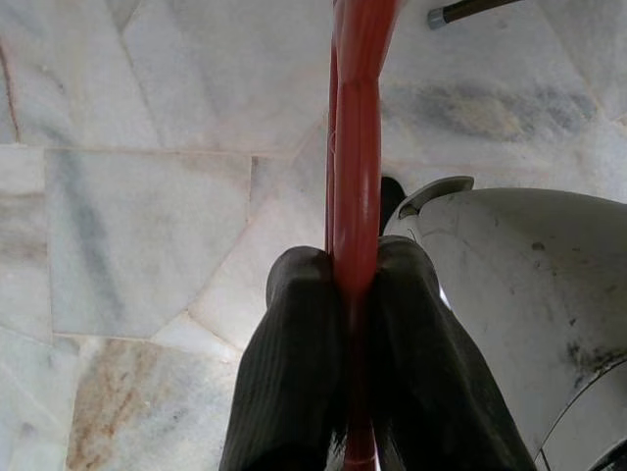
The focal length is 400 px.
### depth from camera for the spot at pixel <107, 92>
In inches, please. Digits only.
24.4

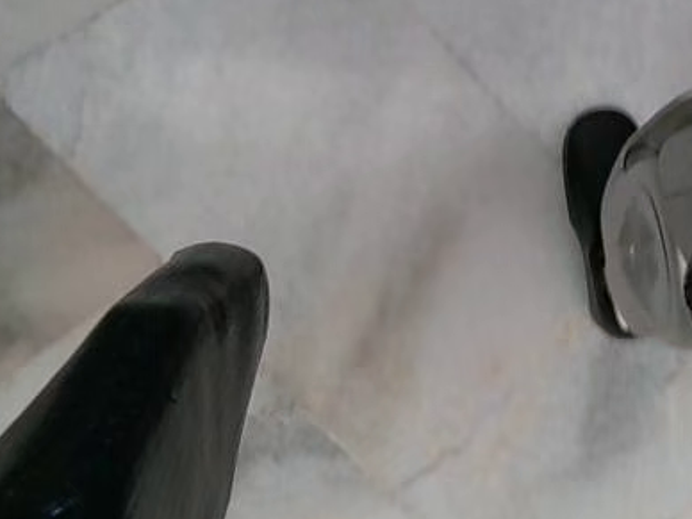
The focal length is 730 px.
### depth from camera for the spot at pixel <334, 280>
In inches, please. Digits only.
25.2

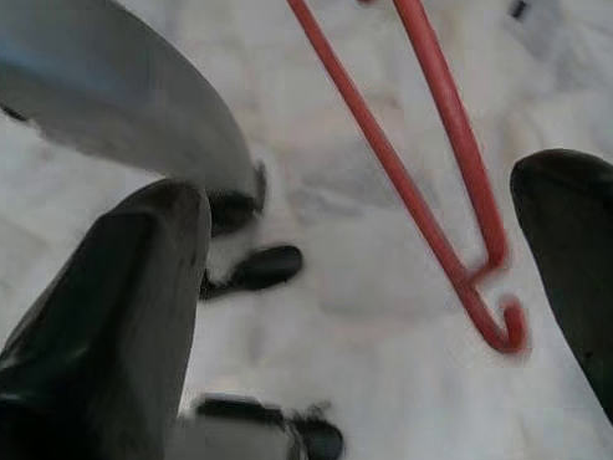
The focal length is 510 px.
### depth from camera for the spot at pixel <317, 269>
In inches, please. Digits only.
28.5

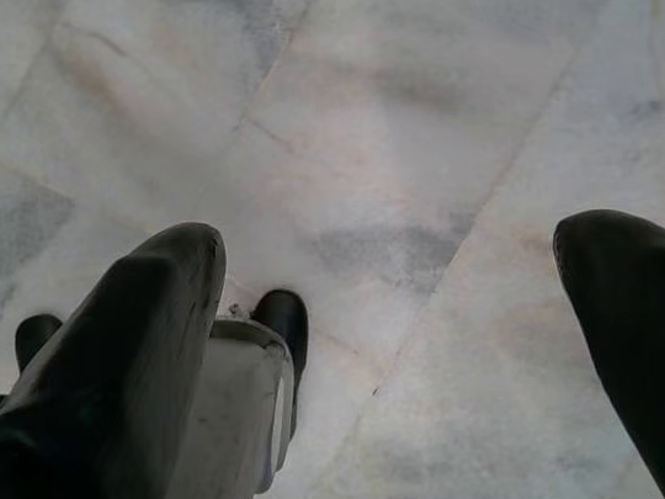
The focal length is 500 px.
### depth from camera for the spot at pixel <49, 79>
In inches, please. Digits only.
24.6

